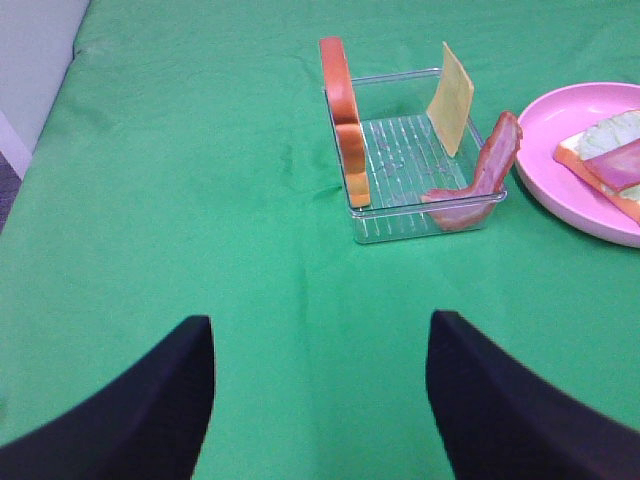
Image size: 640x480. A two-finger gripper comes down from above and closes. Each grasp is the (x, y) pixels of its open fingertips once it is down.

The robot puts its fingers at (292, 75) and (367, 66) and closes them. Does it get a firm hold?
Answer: No

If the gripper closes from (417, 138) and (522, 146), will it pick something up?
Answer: Yes

